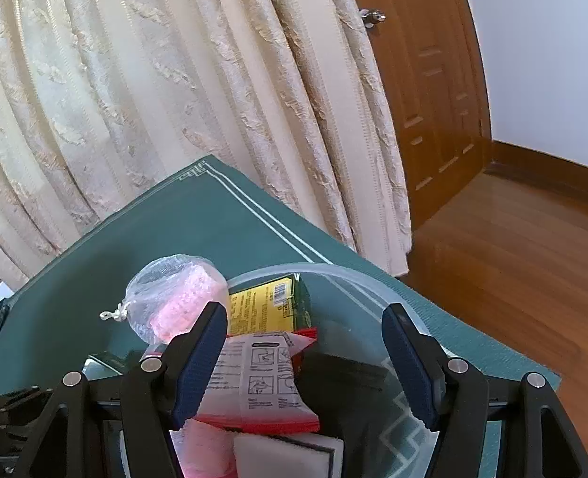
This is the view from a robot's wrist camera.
From the viewpoint of this photo, the white-and-red packet at column 259, row 382 is thirteen centimetres away.
The brown door at column 419, row 51 is at a depth of ninety-three centimetres.
Of the two, the yellow-green box at column 268, row 301 and the white sponge at column 288, row 472, the farther is the yellow-green box.
